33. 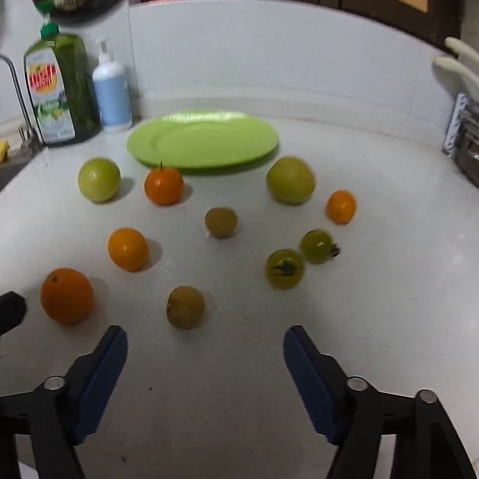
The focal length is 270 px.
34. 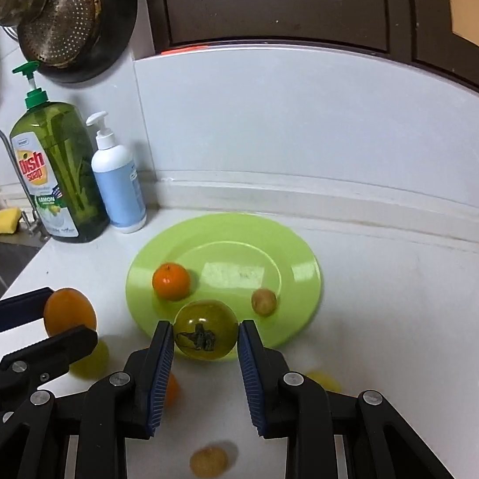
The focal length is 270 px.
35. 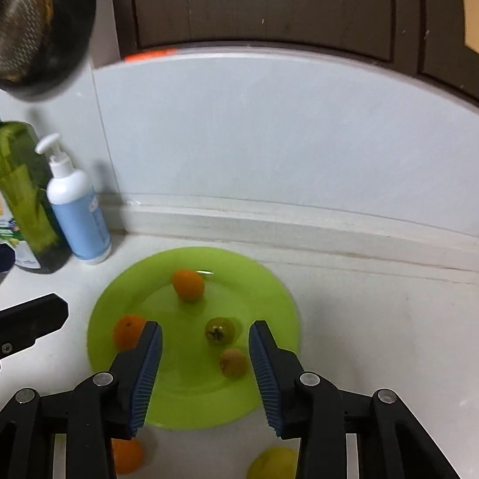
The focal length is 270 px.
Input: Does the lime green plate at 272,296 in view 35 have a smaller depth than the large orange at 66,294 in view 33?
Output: No
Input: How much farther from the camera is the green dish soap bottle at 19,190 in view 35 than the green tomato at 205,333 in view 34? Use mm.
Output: 157 mm
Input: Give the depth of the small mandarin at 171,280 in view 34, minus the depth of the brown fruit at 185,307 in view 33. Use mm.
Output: 112 mm
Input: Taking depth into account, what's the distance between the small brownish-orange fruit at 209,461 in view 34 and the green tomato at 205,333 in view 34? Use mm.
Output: About 124 mm
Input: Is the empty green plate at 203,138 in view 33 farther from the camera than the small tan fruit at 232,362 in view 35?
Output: Yes
